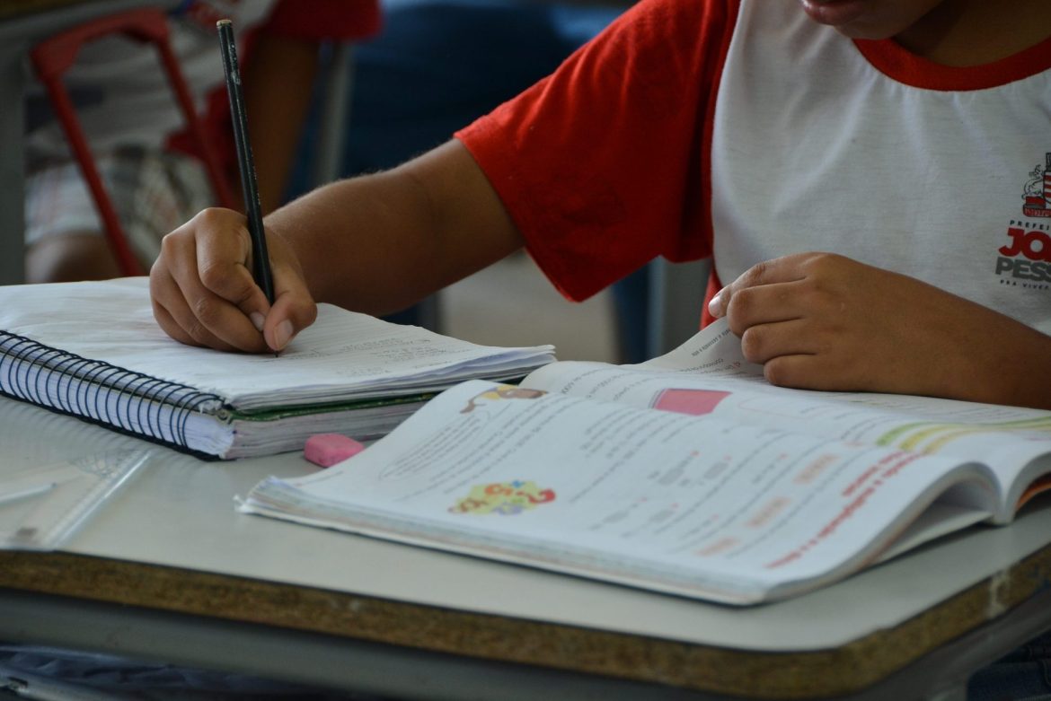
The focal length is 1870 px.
> How far does the black pencil at (245, 161) lie from the point of view of this shot? (Unit: centimeters)
~91.9 cm
> In this picture, how far from the camera is pixel (585, 540)? (Unit: centimeters)
~68.5 cm
> Estimate the camera's range to pixel (342, 396). (Unit: centimeters)
~83.0 cm
